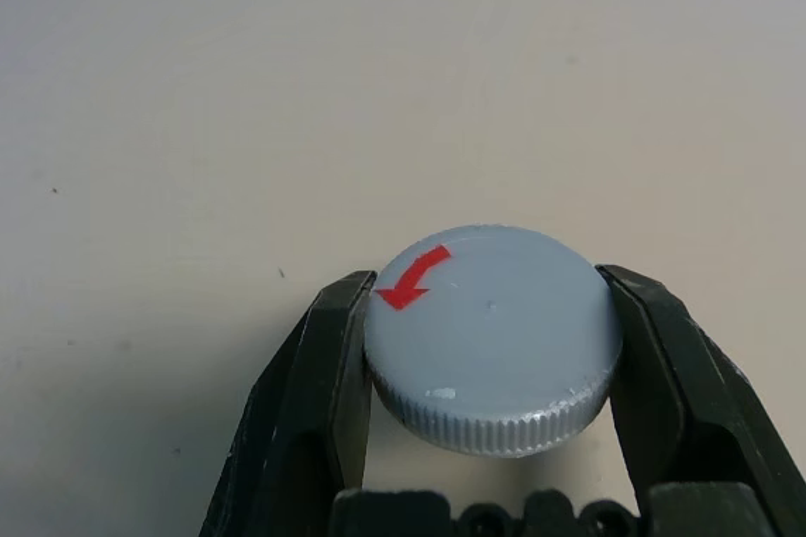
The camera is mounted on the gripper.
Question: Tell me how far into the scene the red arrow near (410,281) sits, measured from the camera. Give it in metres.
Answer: 0.114 metres

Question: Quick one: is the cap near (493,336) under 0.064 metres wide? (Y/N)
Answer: Y

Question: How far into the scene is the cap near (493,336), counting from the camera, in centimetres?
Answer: 10.5 centimetres

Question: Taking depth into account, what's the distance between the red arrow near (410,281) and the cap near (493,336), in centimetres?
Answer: 2.1 centimetres

